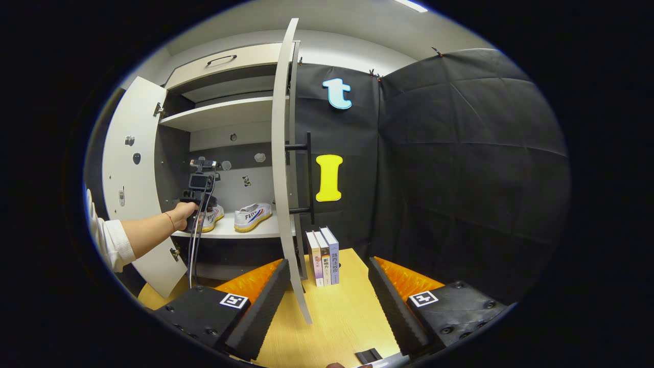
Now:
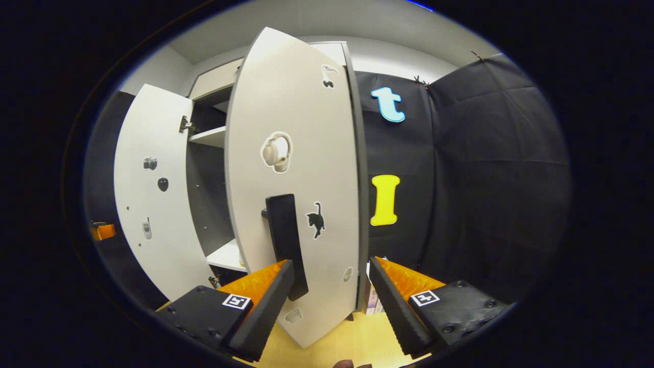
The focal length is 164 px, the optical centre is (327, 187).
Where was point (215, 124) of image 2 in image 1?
[180, 110]
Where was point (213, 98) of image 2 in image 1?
[183, 88]
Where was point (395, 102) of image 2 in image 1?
[344, 91]
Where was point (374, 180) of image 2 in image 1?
[318, 159]
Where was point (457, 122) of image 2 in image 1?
[401, 109]
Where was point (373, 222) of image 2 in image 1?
[318, 198]
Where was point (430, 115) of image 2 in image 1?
[378, 104]
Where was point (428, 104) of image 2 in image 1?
[377, 94]
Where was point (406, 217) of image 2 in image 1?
[350, 195]
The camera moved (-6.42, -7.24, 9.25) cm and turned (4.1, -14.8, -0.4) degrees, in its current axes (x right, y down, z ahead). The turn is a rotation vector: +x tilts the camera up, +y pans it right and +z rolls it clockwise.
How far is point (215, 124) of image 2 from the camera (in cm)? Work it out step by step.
Same point in image 1: (180, 110)
Lens distortion: too large to triangulate
Depth: about 49.4 cm
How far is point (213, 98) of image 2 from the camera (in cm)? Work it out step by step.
Same point in image 1: (183, 88)
Lens distortion: too large to triangulate
Depth: about 37.4 cm
